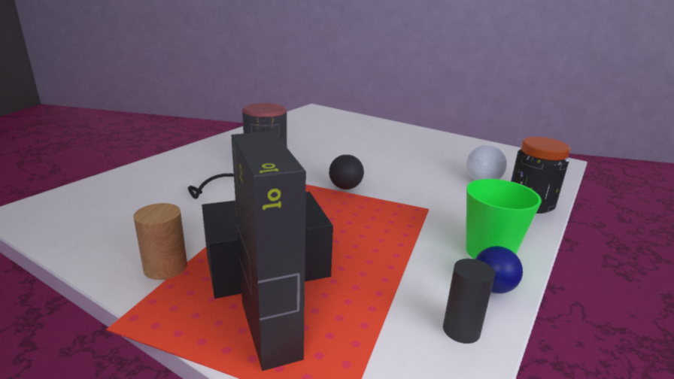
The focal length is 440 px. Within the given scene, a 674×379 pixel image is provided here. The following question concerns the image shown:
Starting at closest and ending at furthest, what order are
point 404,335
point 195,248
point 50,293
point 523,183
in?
point 404,335 < point 195,248 < point 523,183 < point 50,293

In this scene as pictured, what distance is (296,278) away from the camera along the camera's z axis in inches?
13.71

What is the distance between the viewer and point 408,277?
509 millimetres

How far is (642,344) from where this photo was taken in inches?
56.48

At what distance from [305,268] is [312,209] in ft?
0.219

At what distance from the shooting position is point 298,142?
912 mm

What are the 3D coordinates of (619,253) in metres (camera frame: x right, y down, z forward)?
(1.247, 0.281, 1.934)

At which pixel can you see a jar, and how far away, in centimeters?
(542,168), 63.2 centimeters

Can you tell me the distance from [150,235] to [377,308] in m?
0.250

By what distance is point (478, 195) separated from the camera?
566 millimetres

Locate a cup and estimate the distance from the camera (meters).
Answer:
[498, 219], 0.502 meters

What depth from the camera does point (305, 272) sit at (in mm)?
486

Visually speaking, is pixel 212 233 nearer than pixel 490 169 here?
Yes

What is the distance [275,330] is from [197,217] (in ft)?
0.983

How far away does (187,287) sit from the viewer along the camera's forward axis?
1.556 ft

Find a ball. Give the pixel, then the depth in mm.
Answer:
(502, 268), 461 mm

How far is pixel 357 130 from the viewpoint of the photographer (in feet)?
3.285

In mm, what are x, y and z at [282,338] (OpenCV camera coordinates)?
(-46, 126, 370)

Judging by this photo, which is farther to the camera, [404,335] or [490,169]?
[490,169]

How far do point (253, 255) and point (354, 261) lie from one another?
214 millimetres
